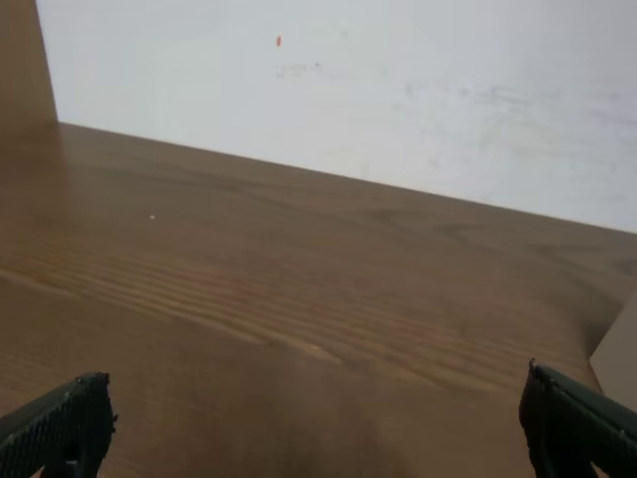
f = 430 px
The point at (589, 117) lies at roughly 525 millimetres from the camera.
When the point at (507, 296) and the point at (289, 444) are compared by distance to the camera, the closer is the point at (289, 444).
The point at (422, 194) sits 607 millimetres from the camera.
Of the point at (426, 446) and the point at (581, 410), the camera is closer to the point at (581, 410).
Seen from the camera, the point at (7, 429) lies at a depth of 68 millimetres.
